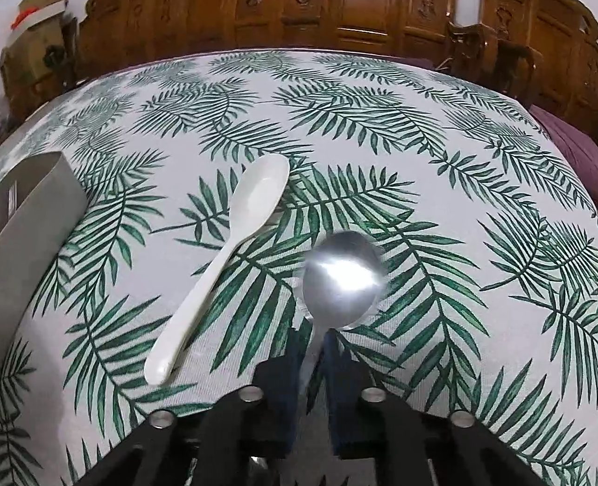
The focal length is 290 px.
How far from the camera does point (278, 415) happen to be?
0.072 meters

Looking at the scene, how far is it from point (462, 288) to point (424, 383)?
62mm

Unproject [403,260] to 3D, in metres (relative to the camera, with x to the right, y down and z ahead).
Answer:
(0.060, 0.009, 0.158)

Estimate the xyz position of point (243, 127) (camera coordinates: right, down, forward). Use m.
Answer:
(-0.055, -0.115, 0.265)

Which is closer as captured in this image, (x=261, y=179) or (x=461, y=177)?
(x=261, y=179)

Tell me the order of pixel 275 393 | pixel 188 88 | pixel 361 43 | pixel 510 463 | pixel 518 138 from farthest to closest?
pixel 361 43 > pixel 188 88 > pixel 518 138 > pixel 275 393 > pixel 510 463

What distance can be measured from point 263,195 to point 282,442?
140 mm

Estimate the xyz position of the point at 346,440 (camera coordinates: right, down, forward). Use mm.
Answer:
(12, 52, 62)

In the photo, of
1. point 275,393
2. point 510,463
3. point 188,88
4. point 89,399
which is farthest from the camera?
point 188,88

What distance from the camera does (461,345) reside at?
4.82 inches

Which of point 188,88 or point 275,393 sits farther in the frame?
point 188,88

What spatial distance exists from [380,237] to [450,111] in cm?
26.7

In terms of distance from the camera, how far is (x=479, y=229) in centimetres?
17.4

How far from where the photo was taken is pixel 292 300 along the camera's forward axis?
5.62 inches

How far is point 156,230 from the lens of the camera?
178 millimetres

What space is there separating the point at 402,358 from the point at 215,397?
88mm

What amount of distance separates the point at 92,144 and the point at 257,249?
30.6 centimetres

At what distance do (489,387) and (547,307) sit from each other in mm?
78

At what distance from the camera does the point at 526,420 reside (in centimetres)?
9.0

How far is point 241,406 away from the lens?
0.071m

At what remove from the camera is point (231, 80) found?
37.0cm

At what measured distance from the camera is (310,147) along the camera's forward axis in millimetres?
235

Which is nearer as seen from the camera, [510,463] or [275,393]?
[510,463]
